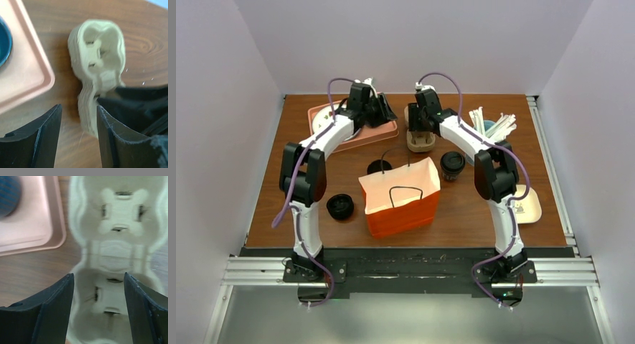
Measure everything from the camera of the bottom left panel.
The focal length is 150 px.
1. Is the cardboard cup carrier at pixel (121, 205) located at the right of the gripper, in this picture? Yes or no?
Yes.
